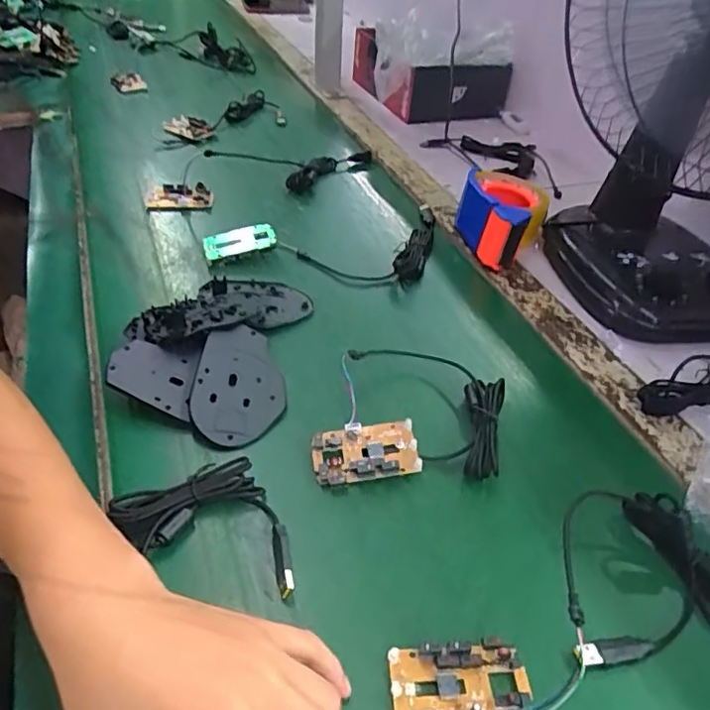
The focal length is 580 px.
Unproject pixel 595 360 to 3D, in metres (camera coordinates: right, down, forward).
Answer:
(0.230, 0.005, 0.554)

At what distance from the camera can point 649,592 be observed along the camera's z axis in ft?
1.252

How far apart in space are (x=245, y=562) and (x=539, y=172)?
781 mm

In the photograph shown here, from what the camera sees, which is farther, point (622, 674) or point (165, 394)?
point (165, 394)

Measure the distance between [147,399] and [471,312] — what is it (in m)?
0.333

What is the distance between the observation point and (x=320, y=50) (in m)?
1.251

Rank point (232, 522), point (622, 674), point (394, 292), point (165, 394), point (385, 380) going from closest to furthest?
point (622, 674)
point (232, 522)
point (165, 394)
point (385, 380)
point (394, 292)

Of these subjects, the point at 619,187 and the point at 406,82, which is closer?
the point at 619,187

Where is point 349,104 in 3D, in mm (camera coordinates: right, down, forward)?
(-11, -494, 1145)

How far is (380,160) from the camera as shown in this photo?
36.28 inches

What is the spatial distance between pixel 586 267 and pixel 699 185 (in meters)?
0.168

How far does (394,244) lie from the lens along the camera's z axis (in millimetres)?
704

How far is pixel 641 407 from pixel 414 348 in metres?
0.204

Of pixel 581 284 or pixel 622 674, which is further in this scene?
pixel 581 284

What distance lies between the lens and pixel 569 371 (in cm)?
54.3

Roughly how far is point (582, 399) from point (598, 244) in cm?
24.9

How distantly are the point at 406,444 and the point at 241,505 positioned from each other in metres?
0.130

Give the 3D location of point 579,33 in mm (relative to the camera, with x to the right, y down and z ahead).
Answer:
(193, -277, 499)

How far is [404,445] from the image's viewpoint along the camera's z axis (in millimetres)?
445

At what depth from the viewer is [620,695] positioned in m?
0.332

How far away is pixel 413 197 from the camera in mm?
815

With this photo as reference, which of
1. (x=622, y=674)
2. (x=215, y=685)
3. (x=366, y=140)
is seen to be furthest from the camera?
(x=366, y=140)

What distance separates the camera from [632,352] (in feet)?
1.848
